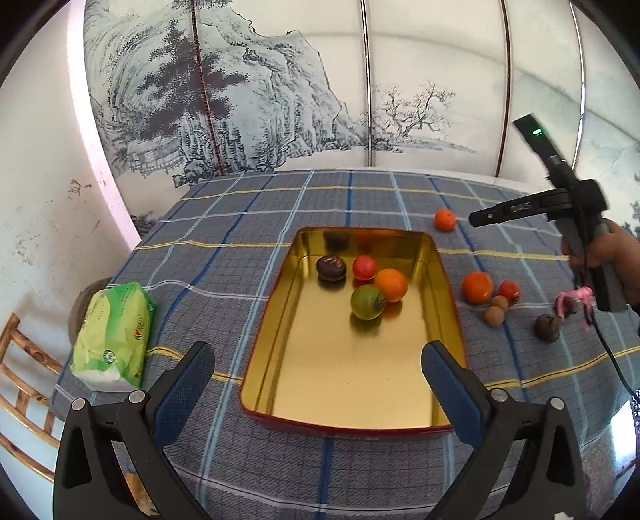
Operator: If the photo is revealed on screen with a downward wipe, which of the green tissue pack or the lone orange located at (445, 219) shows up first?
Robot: the lone orange
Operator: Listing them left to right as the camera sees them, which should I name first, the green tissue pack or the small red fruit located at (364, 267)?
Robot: the green tissue pack
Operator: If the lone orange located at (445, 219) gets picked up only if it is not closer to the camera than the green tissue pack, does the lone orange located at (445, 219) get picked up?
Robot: yes
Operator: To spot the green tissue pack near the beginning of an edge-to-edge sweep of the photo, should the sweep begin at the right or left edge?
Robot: left
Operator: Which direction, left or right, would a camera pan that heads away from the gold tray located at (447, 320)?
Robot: left
